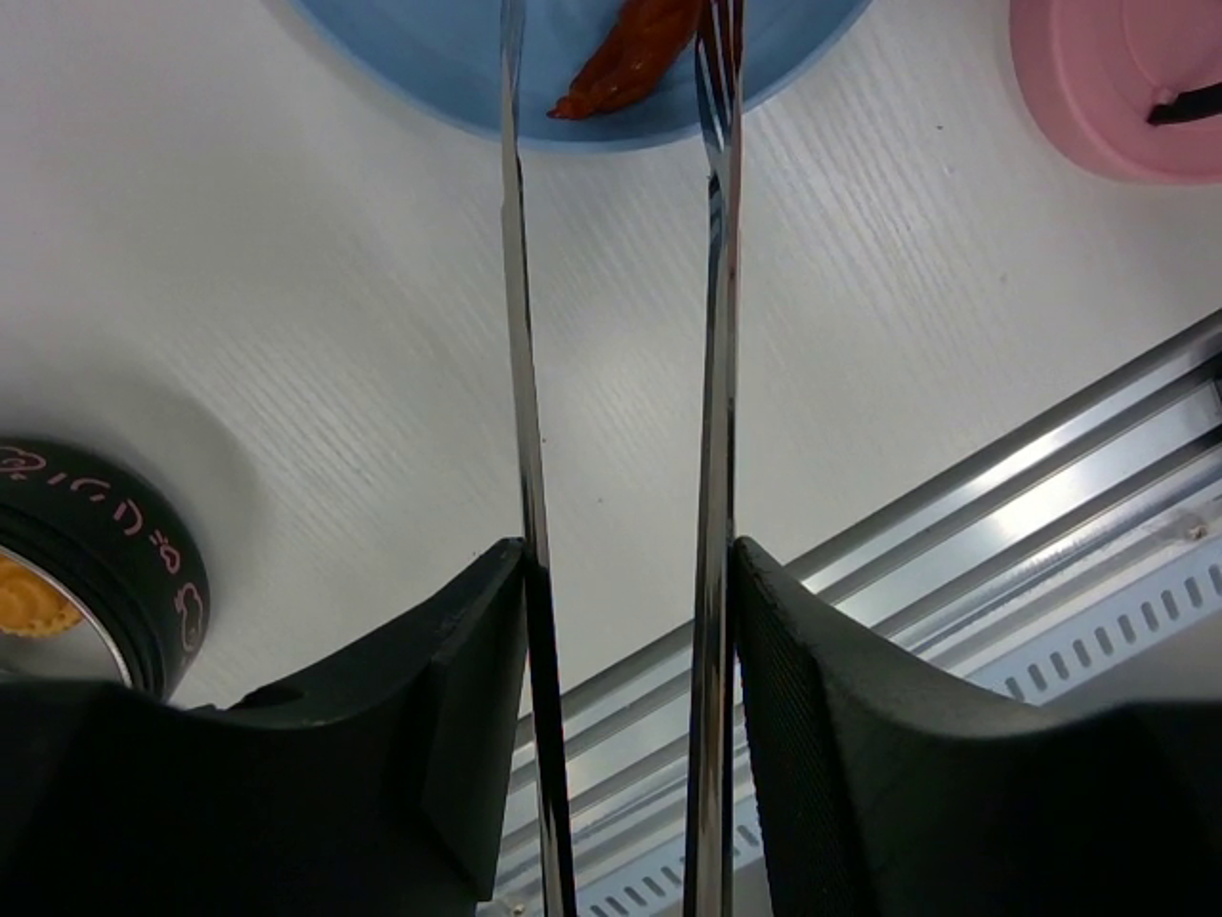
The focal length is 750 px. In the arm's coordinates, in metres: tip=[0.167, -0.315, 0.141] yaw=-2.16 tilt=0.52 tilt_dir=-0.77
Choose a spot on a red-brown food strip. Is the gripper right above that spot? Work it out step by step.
Red-brown food strip: at (621, 60)
Going straight down, the gripper lands at: (591, 388)
Error right in the picture ≈ 0.008 m
Error up in the picture ≈ 0.103 m
Picture right, in the arm's axes = (cos(yaw), sin(yaw)) = (cos(-2.16), sin(-2.16)) = (-0.556, -0.831)
Picture up, in the arm's axes = (-sin(yaw), cos(yaw)) = (0.831, -0.556)
Move = error right * picture right + error up * picture up = 0.008 * (-0.556, -0.831) + 0.103 * (0.831, -0.556) = (0.081, -0.064) m
Target = tip + move = (0.167, -0.315) + (0.081, -0.064) = (0.248, -0.379) m
Distance to move = sqrt(0.081^2 + (-0.064)^2) = 0.103 m
Lined up (within 0.02 m)? 0.103 >= 0.02, so no
